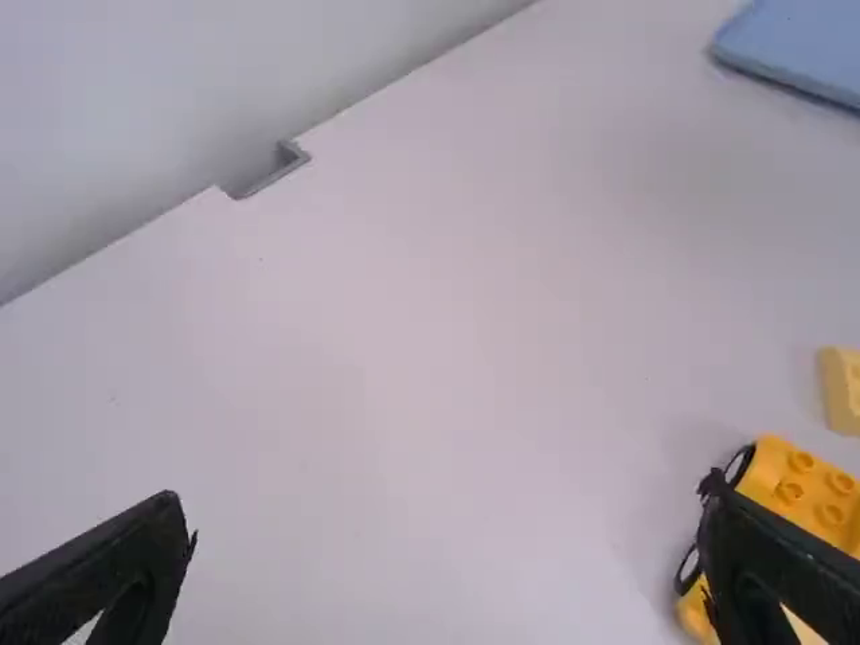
Is the car at (805, 496) sitting left or right of the fingertips?
Right.
Determine the axial distance between the fingertips and the car at (805, 496). (Unit: mm) A rough figure will do.
95 mm.
